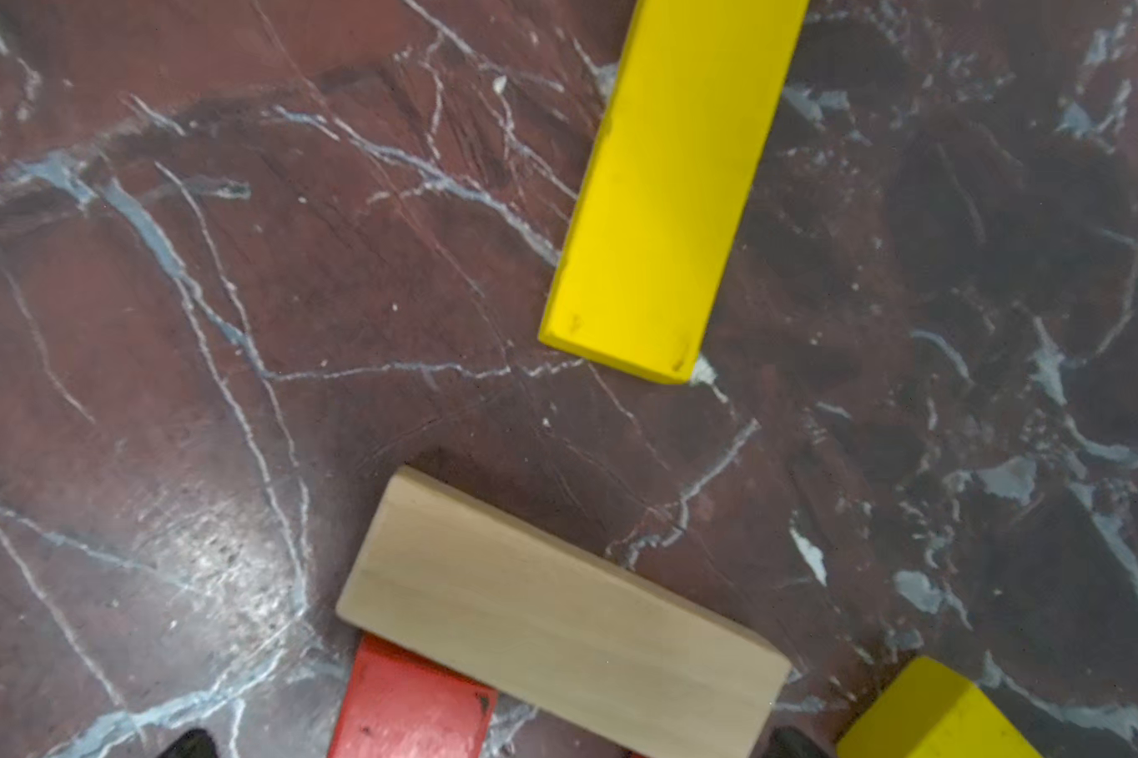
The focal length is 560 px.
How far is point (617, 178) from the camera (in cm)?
10.6
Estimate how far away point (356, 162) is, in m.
0.118
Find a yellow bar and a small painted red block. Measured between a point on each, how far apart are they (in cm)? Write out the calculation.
Yellow bar: at (721, 8), depth: about 10.4 cm
Small painted red block: at (415, 713), depth: about 11.4 cm
Offset in the image plane: about 13.9 cm
Depth offset = 11.4 - 10.4 = 1.0 cm
Total distance = sqrt(offset in the image plane^2 + depth offset^2) = sqrt(13.9^2 + 1.0^2) = 13.9 cm
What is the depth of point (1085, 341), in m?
0.128
